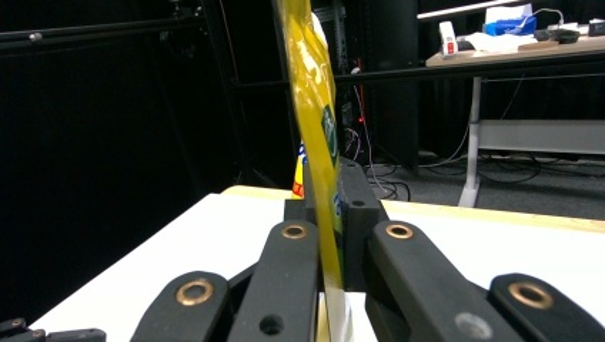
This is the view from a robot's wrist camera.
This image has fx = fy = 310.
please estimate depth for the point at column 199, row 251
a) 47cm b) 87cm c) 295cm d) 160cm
a
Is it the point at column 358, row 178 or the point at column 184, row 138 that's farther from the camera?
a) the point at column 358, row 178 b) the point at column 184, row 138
b
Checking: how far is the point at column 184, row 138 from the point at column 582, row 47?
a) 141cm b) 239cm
a
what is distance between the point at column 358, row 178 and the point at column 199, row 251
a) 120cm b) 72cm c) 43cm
c
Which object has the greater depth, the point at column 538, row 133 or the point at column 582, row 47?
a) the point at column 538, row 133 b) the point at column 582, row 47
a
